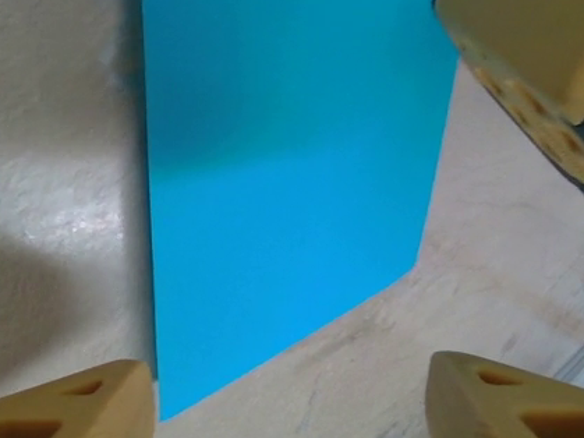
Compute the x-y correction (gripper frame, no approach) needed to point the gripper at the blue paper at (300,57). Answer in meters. right: 0.003, up: 0.046
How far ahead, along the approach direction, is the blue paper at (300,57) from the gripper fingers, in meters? 0.038
